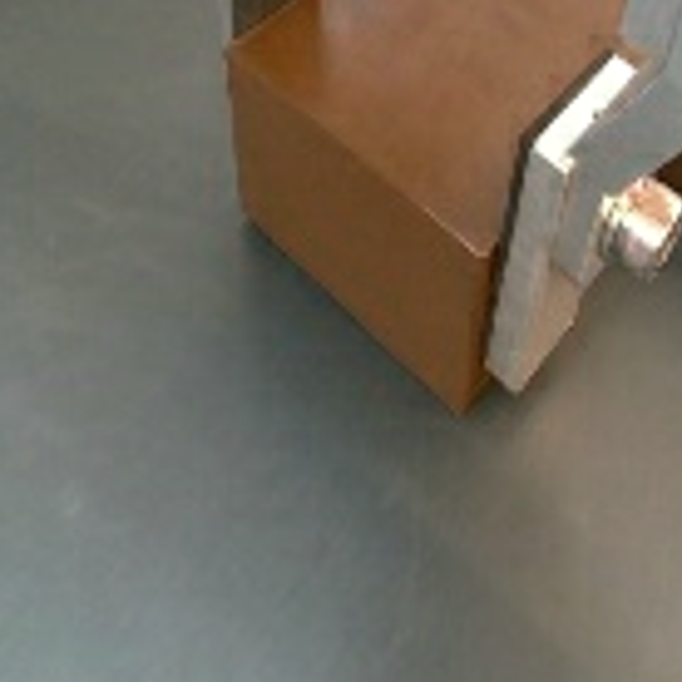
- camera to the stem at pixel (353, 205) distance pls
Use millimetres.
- 150 millimetres
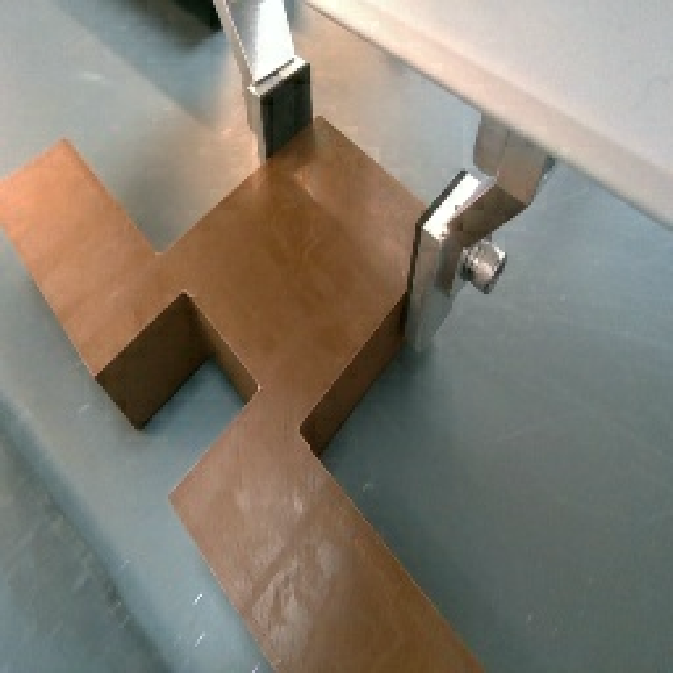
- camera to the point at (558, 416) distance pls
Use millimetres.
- 141 millimetres
